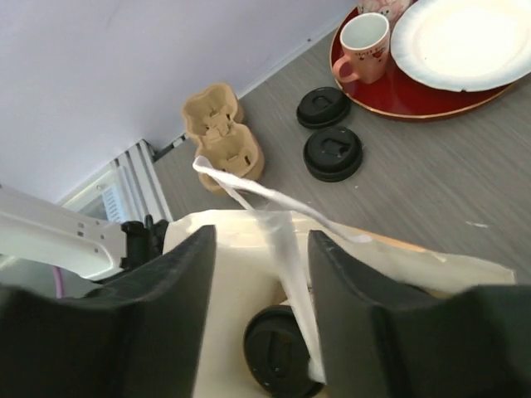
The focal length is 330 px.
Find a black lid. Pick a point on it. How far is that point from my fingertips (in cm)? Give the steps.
Where the fingertips would meet: at (260, 237), depth: about 14.9 cm
Black lid: at (325, 105), depth: about 51.9 cm
Forward = object depth - fingertip depth = 51.9 - 14.9 = 37.0 cm
Right of the fingertips: about 9.7 cm
Down from the fingertips: about -16.7 cm
Total distance = sqrt(forward^2 + right^2 + down^2) = sqrt(37.0^2 + 9.7^2 + (-16.7)^2) = 41.7 cm
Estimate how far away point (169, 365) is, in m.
0.08
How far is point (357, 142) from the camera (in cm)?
48.2
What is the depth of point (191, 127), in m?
0.57
